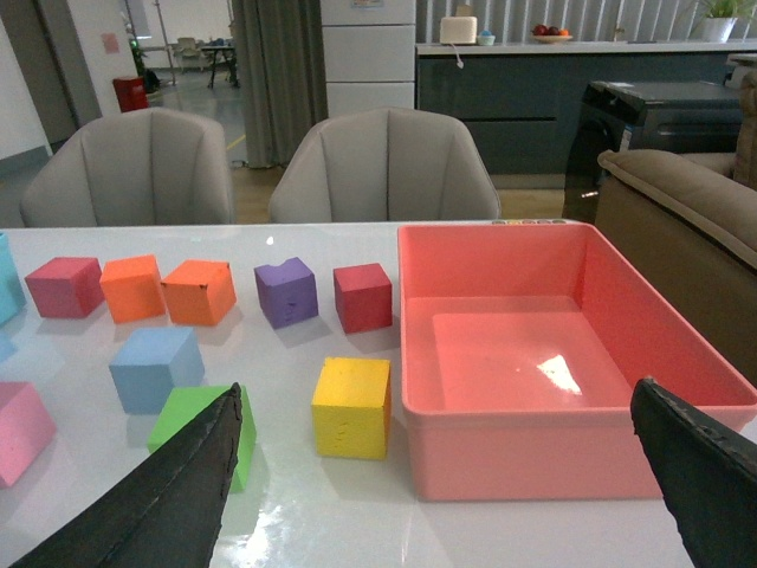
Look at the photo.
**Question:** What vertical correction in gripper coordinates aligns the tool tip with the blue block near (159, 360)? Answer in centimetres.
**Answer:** down: 20.3

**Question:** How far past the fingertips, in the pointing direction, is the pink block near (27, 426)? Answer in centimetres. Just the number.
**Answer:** 21.3

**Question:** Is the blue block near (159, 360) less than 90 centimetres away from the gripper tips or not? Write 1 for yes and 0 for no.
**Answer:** 1

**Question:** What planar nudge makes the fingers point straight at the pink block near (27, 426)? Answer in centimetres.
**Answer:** left: 31.3; down: 23.5

